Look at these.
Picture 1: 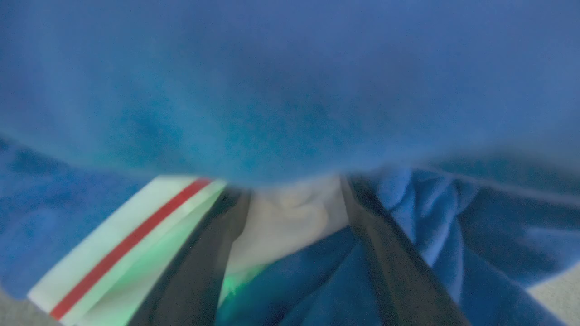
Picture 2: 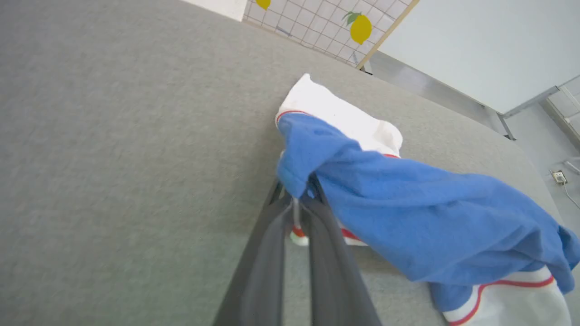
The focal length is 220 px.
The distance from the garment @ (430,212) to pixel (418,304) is 4 in.
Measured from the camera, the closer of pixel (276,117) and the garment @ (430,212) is the garment @ (430,212).
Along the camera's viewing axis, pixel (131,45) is 7 in out.
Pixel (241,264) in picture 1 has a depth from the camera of 4 in.
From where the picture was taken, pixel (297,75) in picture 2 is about 9 in away.
